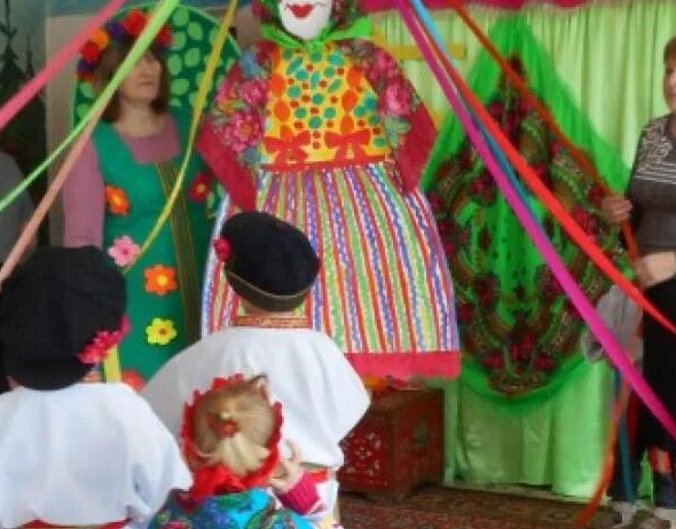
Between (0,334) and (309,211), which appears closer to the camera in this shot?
(0,334)

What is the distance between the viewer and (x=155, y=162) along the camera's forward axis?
3.71 meters

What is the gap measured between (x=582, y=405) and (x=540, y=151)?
40.0 inches

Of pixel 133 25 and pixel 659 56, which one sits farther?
pixel 659 56

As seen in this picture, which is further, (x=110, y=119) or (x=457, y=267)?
(x=457, y=267)

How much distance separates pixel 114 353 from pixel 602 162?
2924 mm

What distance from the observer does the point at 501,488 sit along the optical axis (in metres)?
4.90

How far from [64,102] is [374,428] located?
2753 mm

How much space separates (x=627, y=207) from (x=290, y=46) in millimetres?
1140

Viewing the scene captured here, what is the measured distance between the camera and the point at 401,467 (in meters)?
4.64

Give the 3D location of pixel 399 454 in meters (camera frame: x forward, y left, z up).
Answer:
(4.62, -0.24, -0.74)

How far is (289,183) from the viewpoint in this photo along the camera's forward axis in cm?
371

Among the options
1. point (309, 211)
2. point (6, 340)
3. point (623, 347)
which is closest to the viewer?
point (6, 340)

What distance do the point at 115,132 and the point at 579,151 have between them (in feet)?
5.25

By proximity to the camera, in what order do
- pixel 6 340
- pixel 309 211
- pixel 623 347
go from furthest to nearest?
pixel 623 347 > pixel 309 211 > pixel 6 340

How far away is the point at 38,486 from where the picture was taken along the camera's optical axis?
189 cm

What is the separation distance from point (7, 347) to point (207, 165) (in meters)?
1.95

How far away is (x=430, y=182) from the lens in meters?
5.03

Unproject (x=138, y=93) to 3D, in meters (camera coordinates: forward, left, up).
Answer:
(3.70, 0.61, 0.52)

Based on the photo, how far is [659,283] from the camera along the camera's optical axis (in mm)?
3648

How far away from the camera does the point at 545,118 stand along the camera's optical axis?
366 centimetres

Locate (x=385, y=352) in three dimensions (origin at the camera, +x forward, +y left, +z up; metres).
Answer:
(3.73, -0.15, -0.28)

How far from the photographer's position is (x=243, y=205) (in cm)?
373
